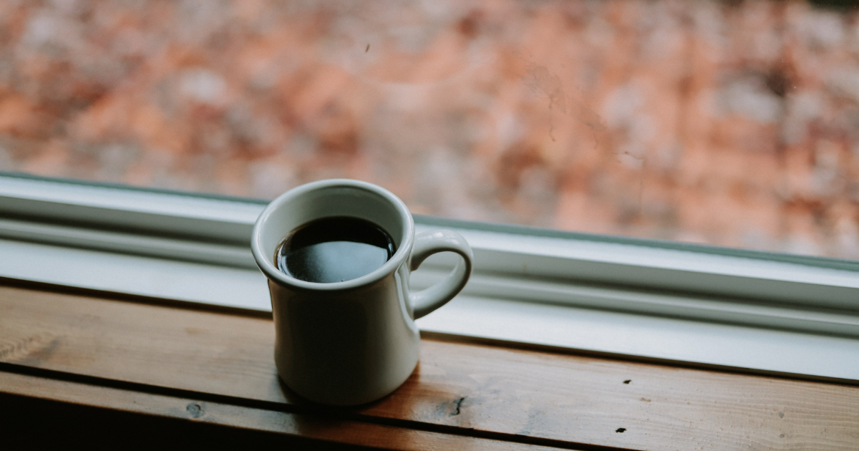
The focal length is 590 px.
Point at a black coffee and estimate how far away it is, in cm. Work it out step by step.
Location: (334, 250)
Endpoints: (276, 257), (392, 242)
Size in the image = sqrt((392 - 276)**2 + (257 - 242)**2) = 117 px
Actual size ~ 6.4 cm
Distance from the camera = focal length * actual size / size in the image = 590 * 6.4 / 117 = 32.3 cm
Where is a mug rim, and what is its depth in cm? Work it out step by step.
Location: (331, 285)
Endpoints: (250, 245), (414, 228)
Size in the image = sqrt((414 - 250)**2 + (245 - 228)**2) = 165 px
Actual size ~ 7.8 cm
Distance from the camera = focal length * actual size / size in the image = 590 * 7.8 / 165 = 27.9 cm
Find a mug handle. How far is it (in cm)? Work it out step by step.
Location: (450, 280)
Endpoints: (425, 315), (448, 230)
Size in the image = sqrt((448 - 425)**2 + (315 - 230)**2) = 88 px
Actual size ~ 4.7 cm
Distance from the camera = focal length * actual size / size in the image = 590 * 4.7 / 88 = 31.5 cm
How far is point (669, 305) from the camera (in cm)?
37.8
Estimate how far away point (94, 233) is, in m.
0.416
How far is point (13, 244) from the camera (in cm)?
41.3
